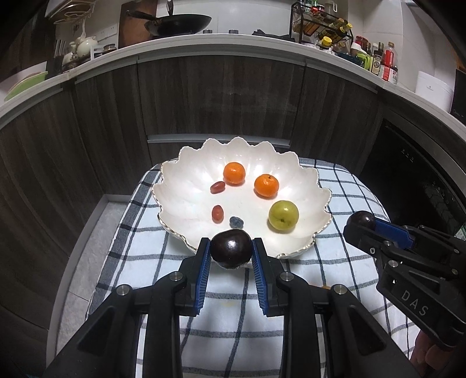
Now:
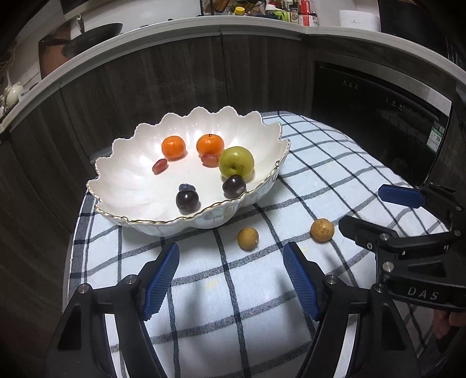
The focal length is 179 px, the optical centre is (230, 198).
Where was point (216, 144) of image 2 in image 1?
[272, 187]
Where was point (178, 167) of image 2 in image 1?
[233, 193]
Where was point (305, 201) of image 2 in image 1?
[323, 265]
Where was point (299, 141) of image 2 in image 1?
[342, 204]
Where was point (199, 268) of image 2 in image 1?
[224, 289]
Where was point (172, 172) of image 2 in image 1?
[226, 196]
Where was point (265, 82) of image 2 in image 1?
[332, 124]
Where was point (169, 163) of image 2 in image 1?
[226, 186]
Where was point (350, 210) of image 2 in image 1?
[354, 285]
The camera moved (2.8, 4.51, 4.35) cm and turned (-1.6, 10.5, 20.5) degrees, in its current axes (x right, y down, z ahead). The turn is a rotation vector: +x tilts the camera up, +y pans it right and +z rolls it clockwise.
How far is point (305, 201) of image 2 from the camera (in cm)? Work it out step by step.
Same point in image 1: (323, 265)
Lens distortion: too large to triangulate
Depth: about 22.4 cm
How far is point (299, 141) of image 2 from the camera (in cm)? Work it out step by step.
Same point in image 1: (342, 204)
Lens distortion: too large to triangulate
Depth: about 33.5 cm
